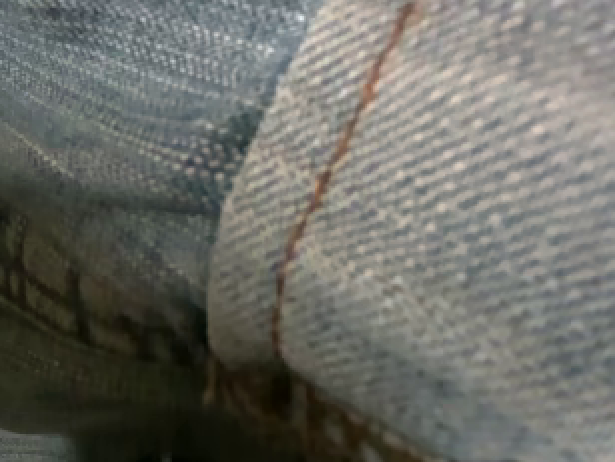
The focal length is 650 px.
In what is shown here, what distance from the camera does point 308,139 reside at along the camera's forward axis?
70mm

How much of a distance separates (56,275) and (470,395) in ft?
0.177

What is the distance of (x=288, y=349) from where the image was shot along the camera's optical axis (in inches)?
2.99

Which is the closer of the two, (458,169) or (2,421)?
(458,169)

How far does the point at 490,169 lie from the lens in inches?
2.65

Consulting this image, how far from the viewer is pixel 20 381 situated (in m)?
0.092

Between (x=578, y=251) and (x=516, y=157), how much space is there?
10mm

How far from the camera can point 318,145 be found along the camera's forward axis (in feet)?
0.231

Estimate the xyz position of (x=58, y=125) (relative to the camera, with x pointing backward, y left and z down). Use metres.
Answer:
(-0.079, 0.032, -0.014)

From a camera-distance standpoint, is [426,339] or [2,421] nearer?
[426,339]

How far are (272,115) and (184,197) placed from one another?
0.045ft

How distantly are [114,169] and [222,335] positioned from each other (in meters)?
0.024

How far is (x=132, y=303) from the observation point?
0.082 meters

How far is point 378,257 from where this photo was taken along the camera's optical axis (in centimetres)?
7.0

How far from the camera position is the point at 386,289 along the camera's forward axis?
0.071m

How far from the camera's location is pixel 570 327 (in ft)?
0.223

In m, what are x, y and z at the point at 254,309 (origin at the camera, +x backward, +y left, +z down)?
(-0.076, 0.006, 0.009)

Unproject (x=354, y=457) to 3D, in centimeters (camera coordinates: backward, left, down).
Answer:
(-8.0, -0.5, 2.7)

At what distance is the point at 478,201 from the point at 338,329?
0.064ft
